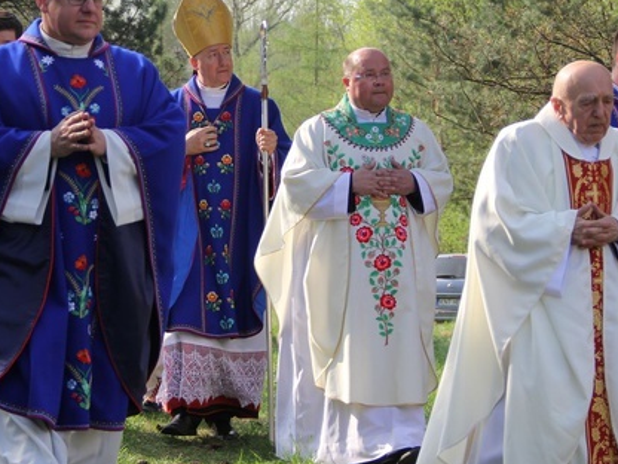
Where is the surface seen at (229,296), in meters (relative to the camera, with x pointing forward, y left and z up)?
(9.15, 0.50, -0.41)

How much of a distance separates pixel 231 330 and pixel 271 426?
723mm

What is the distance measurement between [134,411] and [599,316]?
6.54 feet

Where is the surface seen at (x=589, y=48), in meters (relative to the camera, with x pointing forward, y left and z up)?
(12.76, -2.44, 1.60)

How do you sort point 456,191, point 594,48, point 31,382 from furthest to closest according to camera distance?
1. point 456,191
2. point 594,48
3. point 31,382

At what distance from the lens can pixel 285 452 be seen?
28.0 feet

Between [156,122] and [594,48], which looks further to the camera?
[594,48]

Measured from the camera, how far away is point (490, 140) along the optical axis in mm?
17692

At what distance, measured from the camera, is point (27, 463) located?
5.34 m

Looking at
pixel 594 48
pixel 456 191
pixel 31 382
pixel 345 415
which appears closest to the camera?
pixel 31 382

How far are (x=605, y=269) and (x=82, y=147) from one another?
2283mm

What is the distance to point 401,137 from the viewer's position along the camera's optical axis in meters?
8.54

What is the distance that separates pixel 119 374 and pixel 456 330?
1.53 m

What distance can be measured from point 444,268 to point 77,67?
23396mm

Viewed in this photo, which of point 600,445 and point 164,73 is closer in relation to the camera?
point 600,445

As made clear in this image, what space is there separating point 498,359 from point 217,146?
11.8 ft

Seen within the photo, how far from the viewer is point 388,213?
27.8 ft

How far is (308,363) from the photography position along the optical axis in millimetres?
8642

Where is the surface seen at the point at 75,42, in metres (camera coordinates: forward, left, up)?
(5.83, 0.94, 0.76)

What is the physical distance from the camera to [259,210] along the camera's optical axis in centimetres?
944

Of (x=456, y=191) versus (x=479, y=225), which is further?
(x=456, y=191)

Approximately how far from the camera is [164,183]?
5.86m

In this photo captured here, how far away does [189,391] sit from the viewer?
354 inches
